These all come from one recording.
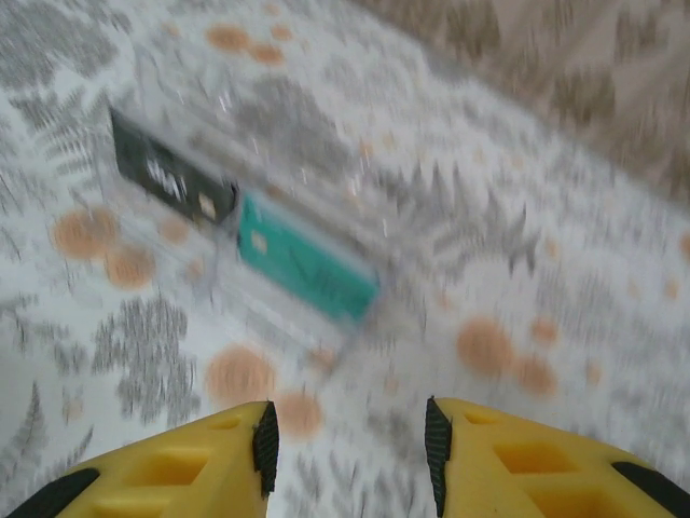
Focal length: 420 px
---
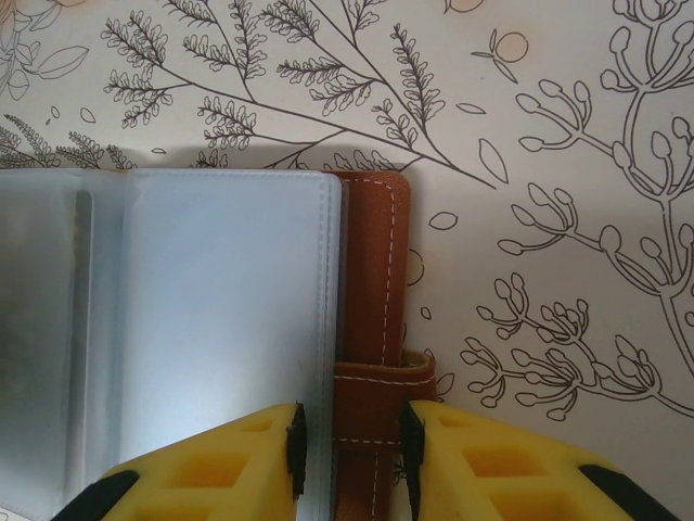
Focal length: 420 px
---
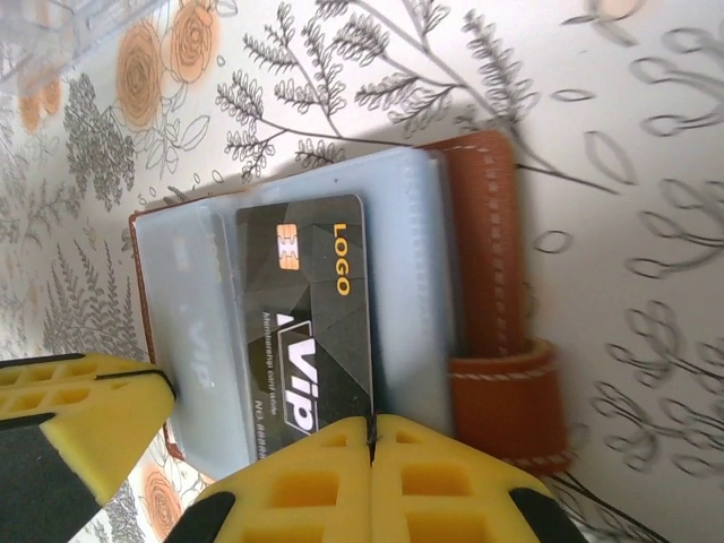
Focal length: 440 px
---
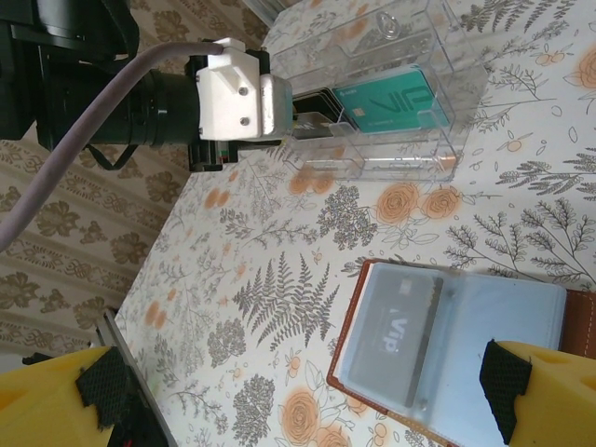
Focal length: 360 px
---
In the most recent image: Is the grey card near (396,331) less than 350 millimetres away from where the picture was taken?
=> Yep
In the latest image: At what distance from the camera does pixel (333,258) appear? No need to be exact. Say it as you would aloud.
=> Three hundred forty millimetres
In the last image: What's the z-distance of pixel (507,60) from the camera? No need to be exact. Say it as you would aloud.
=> Two hundred ninety-eight millimetres
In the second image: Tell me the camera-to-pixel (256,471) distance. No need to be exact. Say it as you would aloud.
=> Sixty-two millimetres
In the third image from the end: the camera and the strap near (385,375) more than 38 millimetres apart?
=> Yep
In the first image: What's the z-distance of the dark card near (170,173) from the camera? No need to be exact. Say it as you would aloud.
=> Two hundred fifty-three millimetres
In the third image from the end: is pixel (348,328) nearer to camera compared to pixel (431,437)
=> Nope
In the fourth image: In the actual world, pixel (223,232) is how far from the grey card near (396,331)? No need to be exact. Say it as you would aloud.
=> Three hundred twenty-one millimetres
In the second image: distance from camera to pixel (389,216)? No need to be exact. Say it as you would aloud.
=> Ninety-five millimetres
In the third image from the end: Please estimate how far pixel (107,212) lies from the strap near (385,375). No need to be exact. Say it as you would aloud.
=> Eighty-two millimetres
